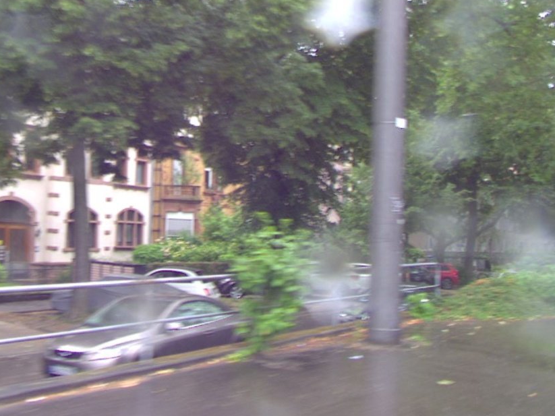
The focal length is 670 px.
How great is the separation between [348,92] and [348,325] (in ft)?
44.5

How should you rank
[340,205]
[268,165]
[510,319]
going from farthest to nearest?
1. [268,165]
2. [340,205]
3. [510,319]

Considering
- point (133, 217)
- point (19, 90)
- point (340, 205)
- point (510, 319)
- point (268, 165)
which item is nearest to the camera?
point (510, 319)

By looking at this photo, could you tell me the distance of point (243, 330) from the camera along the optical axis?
750 centimetres

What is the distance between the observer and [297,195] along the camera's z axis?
26180mm

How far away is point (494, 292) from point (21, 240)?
23689 millimetres

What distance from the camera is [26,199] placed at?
30753mm

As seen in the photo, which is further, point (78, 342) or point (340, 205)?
point (340, 205)

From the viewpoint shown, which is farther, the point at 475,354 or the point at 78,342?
the point at 78,342

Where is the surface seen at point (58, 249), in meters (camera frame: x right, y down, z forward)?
(-10.83, 1.96, 32.03)

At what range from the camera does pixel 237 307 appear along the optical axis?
7.74 metres

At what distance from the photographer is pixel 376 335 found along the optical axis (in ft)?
29.6

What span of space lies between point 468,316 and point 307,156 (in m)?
12.2

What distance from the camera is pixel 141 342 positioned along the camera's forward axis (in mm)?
9443

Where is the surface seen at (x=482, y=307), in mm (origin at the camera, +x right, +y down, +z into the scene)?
(3524, 1717, 12914)

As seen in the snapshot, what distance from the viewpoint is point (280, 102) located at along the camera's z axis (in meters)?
21.7

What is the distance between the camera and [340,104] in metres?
21.8

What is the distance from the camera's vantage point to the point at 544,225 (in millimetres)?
68842

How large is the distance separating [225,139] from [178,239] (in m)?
15.8

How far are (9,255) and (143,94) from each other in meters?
16.2

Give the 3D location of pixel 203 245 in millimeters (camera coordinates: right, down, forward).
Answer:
(-3830, 1862, 34934)

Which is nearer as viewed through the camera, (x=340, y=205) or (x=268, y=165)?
(x=340, y=205)

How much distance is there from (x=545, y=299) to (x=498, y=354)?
18.7 ft
